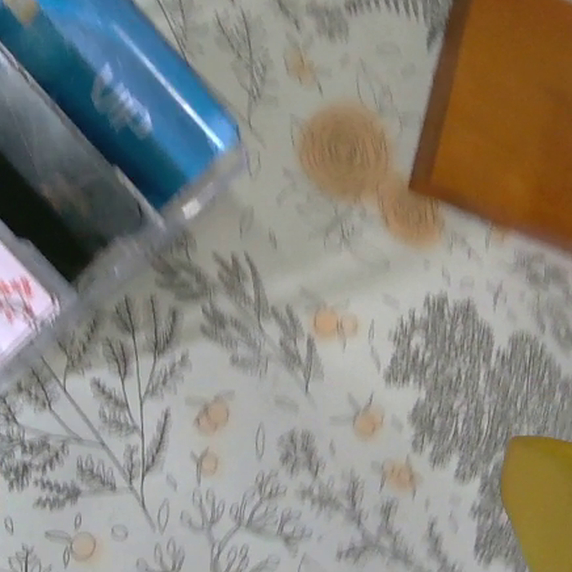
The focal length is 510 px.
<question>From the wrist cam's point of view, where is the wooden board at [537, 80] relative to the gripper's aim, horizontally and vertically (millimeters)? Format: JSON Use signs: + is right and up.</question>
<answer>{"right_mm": 142, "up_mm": 52}</answer>
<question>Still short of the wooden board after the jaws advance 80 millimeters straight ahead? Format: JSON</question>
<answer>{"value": true}</answer>
